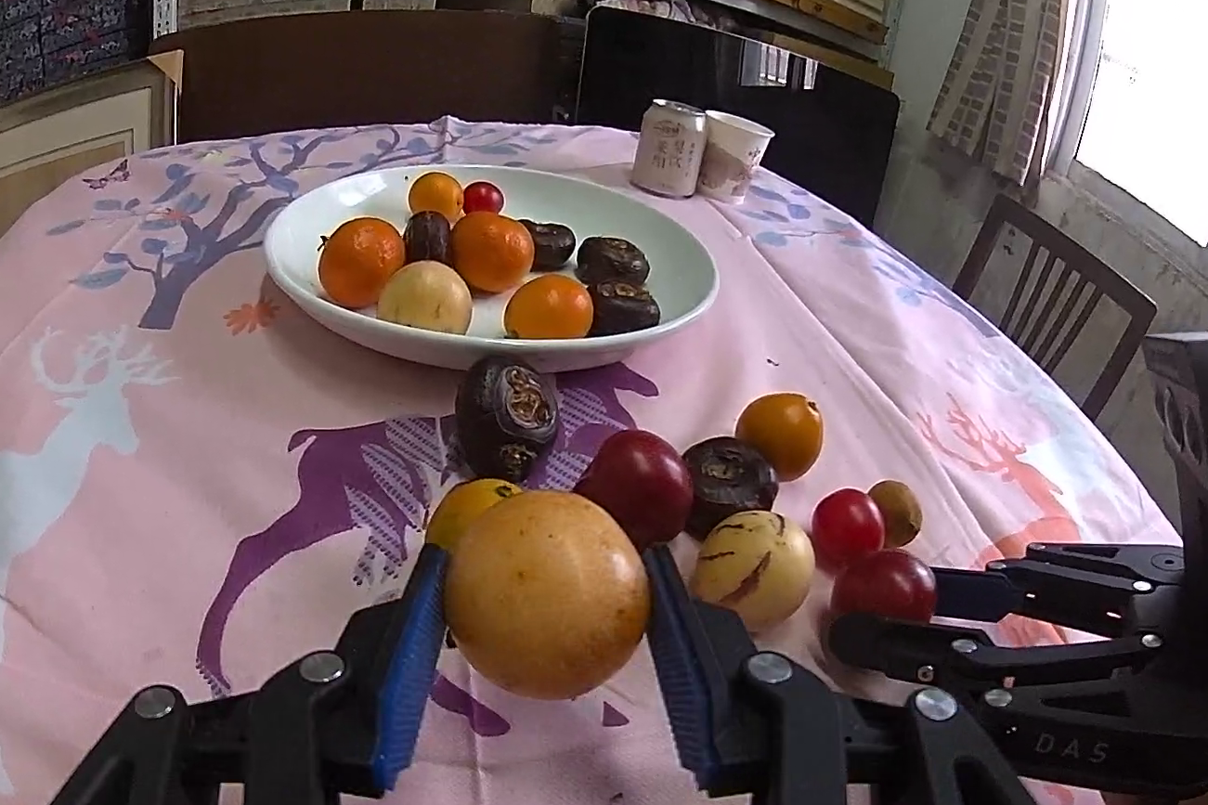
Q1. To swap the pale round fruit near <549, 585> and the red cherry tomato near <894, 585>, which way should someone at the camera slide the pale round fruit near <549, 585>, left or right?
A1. right

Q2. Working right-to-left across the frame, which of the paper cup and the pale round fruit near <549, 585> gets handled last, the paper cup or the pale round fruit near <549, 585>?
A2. the pale round fruit

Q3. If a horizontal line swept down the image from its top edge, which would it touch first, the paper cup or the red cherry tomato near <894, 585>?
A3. the paper cup

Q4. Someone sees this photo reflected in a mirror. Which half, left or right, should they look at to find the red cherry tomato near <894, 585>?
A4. left

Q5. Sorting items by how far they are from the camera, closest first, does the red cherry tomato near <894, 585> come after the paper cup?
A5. no

